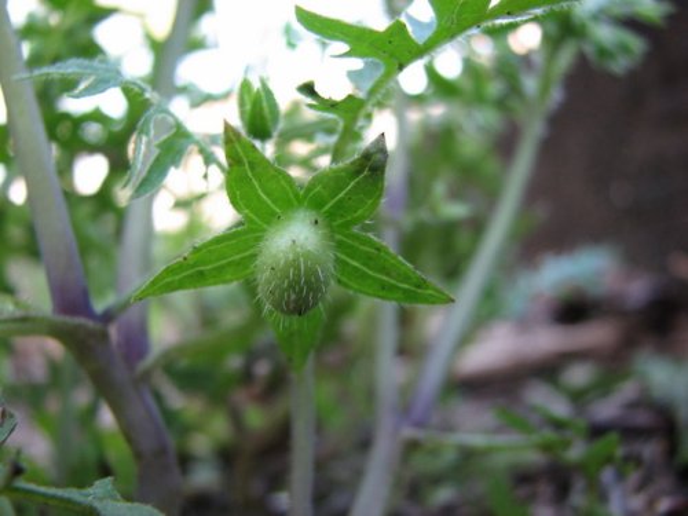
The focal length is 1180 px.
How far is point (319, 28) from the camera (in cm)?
7.5
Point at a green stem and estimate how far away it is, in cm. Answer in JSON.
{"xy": [490, 240], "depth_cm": 11.3}
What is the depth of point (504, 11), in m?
0.07
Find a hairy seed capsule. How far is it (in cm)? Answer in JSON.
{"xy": [295, 264], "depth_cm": 7.1}
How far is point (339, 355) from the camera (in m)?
0.14
